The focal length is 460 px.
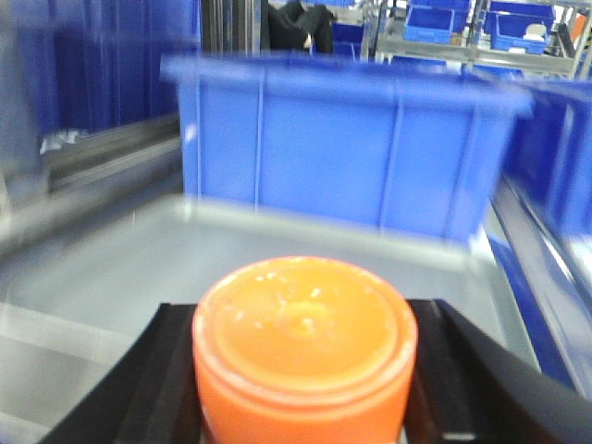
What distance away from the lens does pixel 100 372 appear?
0.276 meters

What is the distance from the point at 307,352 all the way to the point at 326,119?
1.272ft

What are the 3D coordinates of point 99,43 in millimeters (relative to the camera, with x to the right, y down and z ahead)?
(-328, -273, 772)

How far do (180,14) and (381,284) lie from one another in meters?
0.940

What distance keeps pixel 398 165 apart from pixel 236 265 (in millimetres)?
185

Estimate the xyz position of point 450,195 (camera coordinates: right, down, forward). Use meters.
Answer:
(0.151, -0.011, 0.450)

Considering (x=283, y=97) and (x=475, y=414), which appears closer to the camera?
(x=475, y=414)

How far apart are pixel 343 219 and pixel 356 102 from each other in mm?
125

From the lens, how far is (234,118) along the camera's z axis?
0.475 metres

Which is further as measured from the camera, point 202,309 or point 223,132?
point 223,132

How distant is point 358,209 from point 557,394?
1.346ft

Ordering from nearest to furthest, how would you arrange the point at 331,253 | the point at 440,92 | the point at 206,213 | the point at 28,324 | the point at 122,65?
the point at 28,324 < the point at 440,92 < the point at 331,253 < the point at 206,213 < the point at 122,65

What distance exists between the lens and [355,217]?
0.485 m

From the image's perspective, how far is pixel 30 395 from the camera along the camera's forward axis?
28.4 cm

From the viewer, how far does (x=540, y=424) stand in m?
0.063

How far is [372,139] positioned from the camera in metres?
0.449

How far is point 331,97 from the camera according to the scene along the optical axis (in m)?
0.441

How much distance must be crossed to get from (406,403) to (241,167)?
1.388 feet

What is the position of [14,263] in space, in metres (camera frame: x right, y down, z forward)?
(-0.237, 0.047, 0.388)

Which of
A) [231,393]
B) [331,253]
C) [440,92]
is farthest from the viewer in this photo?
[331,253]

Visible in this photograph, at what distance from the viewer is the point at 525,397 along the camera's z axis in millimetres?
71

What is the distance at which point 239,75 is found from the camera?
448 mm
